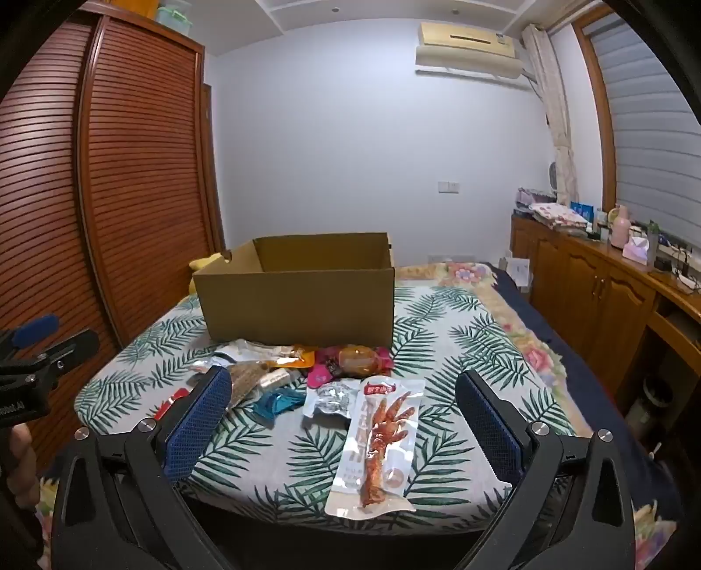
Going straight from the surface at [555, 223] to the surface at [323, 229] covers 1.77 m.
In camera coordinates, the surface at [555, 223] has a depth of 1.26 m.
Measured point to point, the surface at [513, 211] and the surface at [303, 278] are 2.27 m apart.
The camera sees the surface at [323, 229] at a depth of 2.21 m.
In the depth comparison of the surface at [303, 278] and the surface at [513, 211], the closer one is the surface at [303, 278].
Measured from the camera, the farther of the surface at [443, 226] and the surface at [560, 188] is the surface at [443, 226].
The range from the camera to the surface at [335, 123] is 1.84 m.
